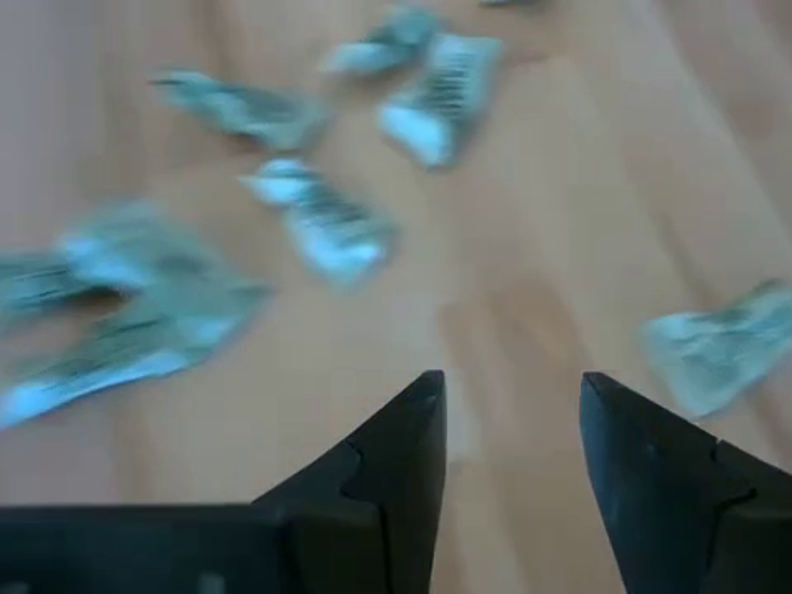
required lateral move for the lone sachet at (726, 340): right
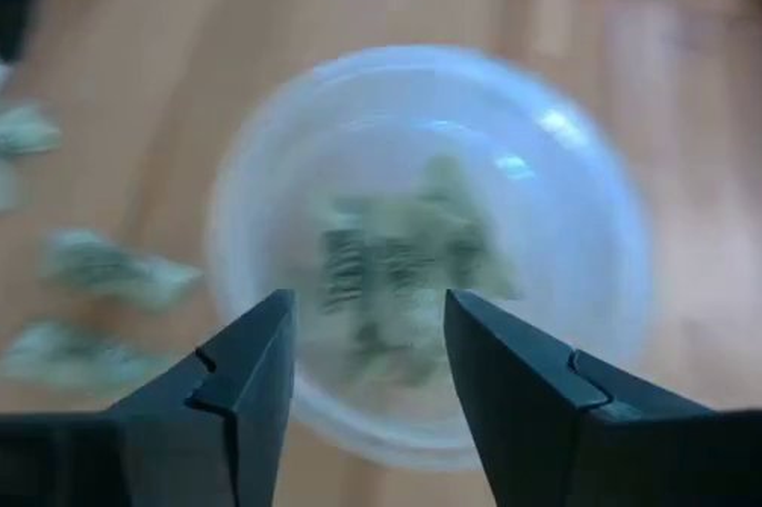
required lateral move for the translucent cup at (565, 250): right
